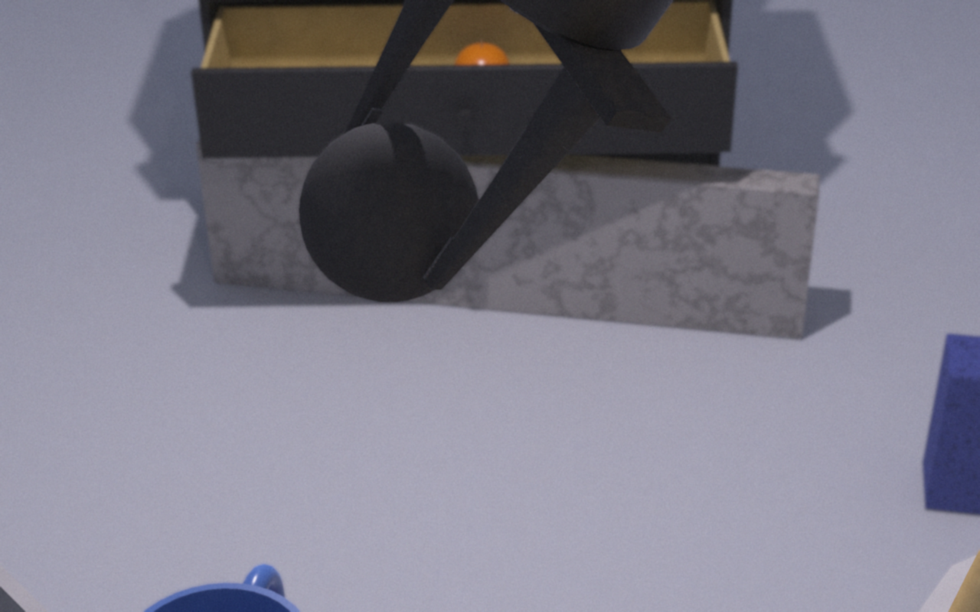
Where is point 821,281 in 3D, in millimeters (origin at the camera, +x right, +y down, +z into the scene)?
(504, -38, 2469)

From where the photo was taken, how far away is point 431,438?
217.6 cm

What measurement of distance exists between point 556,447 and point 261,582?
60.80 inches

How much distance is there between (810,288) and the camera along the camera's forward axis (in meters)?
2.45

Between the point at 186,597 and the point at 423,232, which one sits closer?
the point at 423,232

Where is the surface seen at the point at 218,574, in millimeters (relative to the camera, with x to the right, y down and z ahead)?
(-330, 327, 1973)

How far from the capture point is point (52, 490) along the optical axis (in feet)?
6.89

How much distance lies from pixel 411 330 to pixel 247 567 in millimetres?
519

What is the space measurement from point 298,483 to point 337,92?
513 millimetres

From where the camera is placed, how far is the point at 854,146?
280.1 cm

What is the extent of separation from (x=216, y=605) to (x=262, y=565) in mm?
30

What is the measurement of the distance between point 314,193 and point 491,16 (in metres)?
1.87

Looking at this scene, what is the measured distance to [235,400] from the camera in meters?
2.25

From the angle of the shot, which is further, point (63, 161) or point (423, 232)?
point (63, 161)

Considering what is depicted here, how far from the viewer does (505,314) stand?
240.7 centimetres

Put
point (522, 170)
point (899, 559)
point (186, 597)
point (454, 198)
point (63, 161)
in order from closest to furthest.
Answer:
point (522, 170)
point (454, 198)
point (186, 597)
point (899, 559)
point (63, 161)

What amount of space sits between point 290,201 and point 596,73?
1.96m

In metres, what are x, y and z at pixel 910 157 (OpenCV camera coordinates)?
(0.718, -0.253, 2.767)

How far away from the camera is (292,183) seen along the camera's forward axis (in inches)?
92.40

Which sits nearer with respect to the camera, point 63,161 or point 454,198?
point 454,198

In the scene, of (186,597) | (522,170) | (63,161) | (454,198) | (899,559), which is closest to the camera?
(522,170)

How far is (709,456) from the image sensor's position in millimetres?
2140

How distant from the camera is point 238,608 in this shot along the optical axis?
0.61 metres
